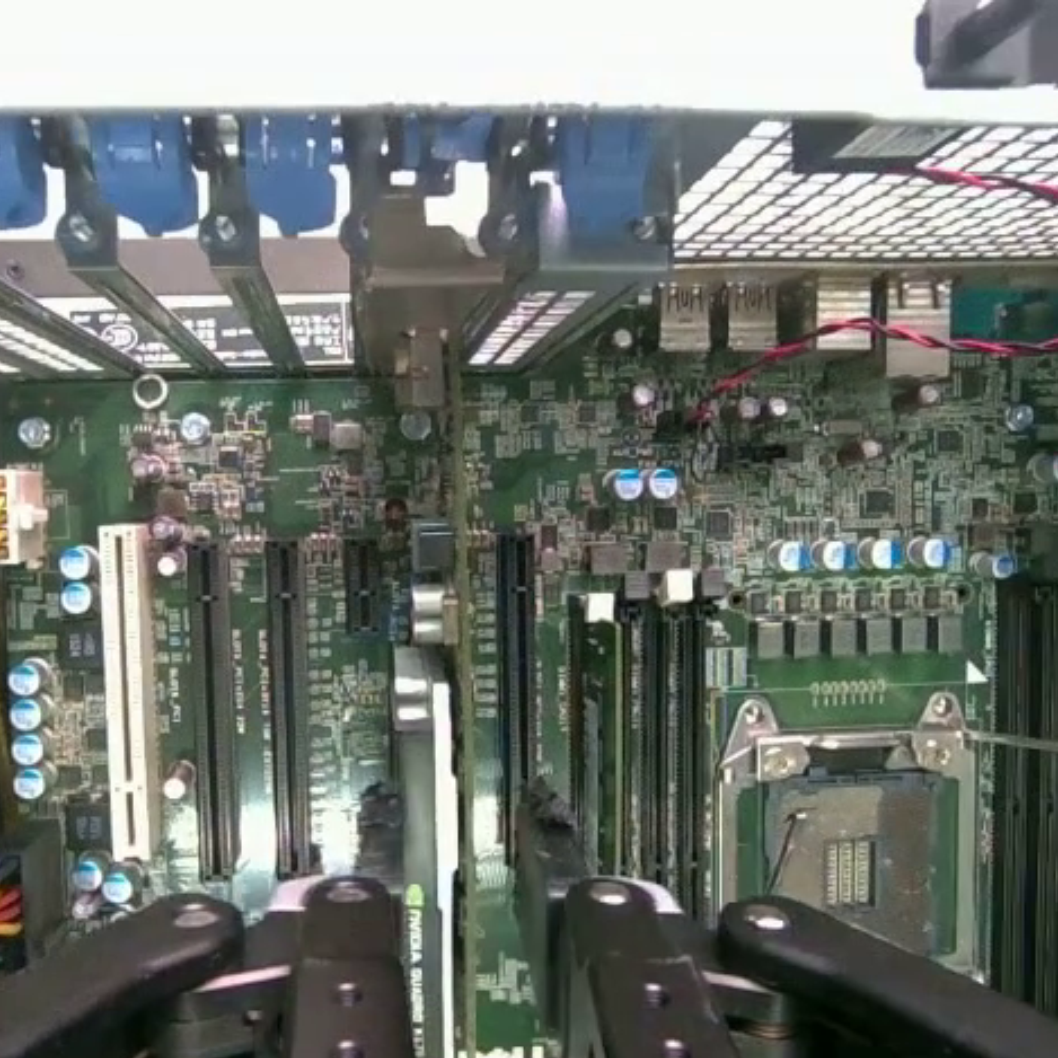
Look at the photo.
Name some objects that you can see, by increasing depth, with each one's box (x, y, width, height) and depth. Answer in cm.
1. blue plastic clip: [88, 115, 111, 122], 11.1 cm
2. blue plastic clip: [241, 115, 95, 122], 11.3 cm
3. blue plastic clip: [555, 115, 99, 126], 11.5 cm
4. white PCI slot: [97, 523, 65, 339], 22.3 cm
5. blue capacitor: [9, 695, 45, 38], 22.7 cm
6. blue capacitor: [7, 659, 47, 38], 22.7 cm
7. black memory slot: [187, 544, 52, 338], 22.9 cm
8. blue capacitor: [647, 467, 34, 34], 23.3 cm
9. black memory slot: [343, 539, 43, 95], 23.4 cm
10. black memory slot: [496, 530, 43, 332], 23.4 cm
11. black memory slot: [264, 541, 50, 337], 23.5 cm
12. black memory slot: [665, 607, 48, 307], 24.2 cm
13. black memory slot: [638, 607, 34, 277], 24.4 cm

